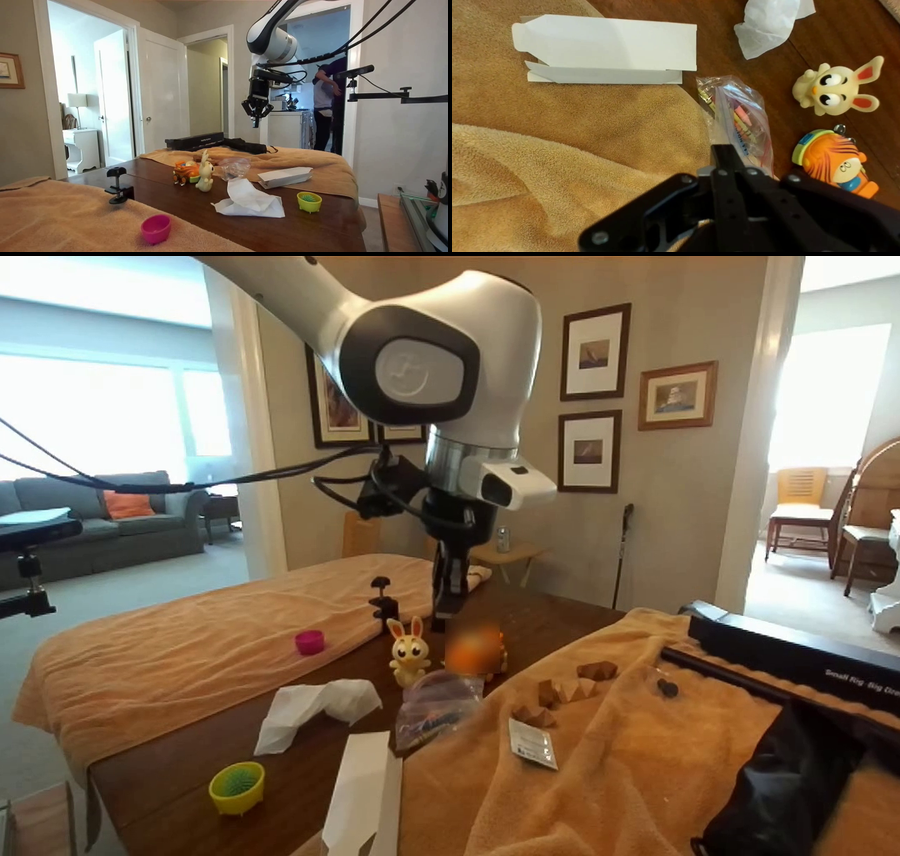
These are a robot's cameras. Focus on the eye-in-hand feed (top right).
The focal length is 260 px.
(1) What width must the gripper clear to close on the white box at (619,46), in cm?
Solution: 7.4 centimetres
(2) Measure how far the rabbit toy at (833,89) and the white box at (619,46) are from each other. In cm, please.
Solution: 25.4 centimetres
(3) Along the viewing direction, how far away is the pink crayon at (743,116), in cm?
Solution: 35.5 centimetres
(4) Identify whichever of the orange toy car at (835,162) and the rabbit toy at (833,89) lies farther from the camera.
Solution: the orange toy car
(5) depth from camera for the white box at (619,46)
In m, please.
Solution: 0.286 metres
